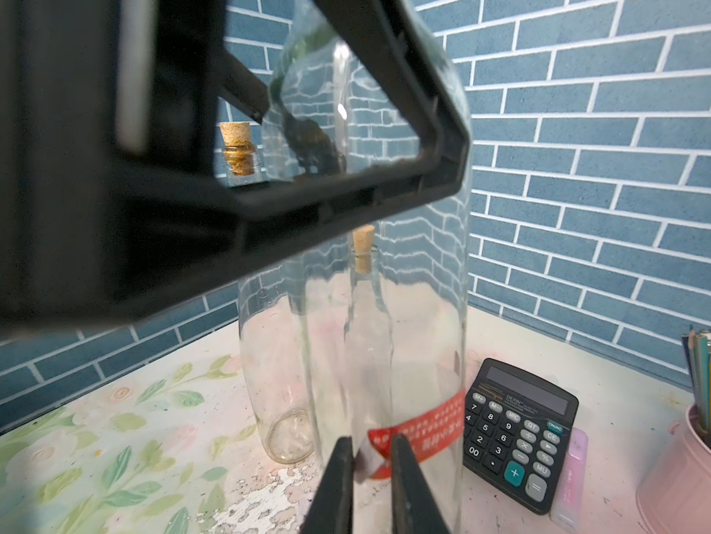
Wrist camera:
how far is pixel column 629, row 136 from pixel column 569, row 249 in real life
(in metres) 0.170 metres
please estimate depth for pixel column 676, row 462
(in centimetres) 26.5 centimetres
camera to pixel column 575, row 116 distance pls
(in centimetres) 44.8 centimetres
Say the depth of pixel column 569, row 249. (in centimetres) 50.3 centimetres
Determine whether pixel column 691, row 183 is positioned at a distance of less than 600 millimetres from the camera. yes
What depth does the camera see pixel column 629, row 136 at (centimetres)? 41.1 centimetres
